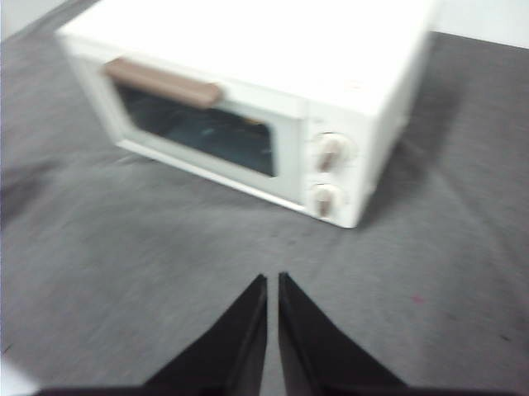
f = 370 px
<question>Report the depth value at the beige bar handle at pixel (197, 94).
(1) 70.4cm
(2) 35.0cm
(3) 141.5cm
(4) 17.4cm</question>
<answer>(2)</answer>
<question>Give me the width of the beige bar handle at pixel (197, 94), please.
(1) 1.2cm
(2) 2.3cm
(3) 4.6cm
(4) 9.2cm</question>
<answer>(2)</answer>
